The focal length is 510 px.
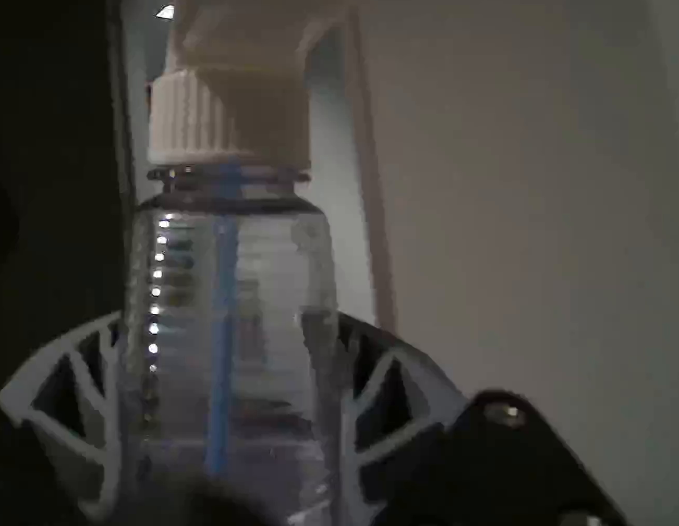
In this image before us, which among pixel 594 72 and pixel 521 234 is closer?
pixel 594 72

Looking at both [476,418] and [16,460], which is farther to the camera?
[476,418]

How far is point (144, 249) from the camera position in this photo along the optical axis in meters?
0.093

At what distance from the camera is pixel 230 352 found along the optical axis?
91 millimetres

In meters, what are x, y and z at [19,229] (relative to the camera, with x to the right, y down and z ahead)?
(-0.789, -0.061, 1.139)

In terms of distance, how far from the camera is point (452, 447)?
79 mm

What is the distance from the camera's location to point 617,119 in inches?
22.28

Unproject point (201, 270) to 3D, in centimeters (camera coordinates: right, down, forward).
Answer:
(-2.4, 0.2, 9.1)

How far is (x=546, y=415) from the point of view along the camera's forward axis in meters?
0.680

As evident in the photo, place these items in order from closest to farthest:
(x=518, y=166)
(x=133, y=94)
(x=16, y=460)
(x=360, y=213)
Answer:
(x=16, y=460) < (x=518, y=166) < (x=360, y=213) < (x=133, y=94)

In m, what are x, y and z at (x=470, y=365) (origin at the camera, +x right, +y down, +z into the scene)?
(0.181, 0.141, 0.745)

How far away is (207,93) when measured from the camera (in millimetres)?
88

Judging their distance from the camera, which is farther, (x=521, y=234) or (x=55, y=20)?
(x=55, y=20)

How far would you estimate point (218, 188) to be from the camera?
9.4 centimetres

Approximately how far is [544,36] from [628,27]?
96 millimetres

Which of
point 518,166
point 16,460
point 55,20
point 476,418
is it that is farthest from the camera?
point 55,20

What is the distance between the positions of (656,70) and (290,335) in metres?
0.594

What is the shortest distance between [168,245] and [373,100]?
73.8 centimetres

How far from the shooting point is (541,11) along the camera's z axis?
1.944 ft

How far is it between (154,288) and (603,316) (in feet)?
2.058

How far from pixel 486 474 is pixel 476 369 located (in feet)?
2.288

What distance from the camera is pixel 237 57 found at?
0.089 m

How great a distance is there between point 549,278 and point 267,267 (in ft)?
2.035
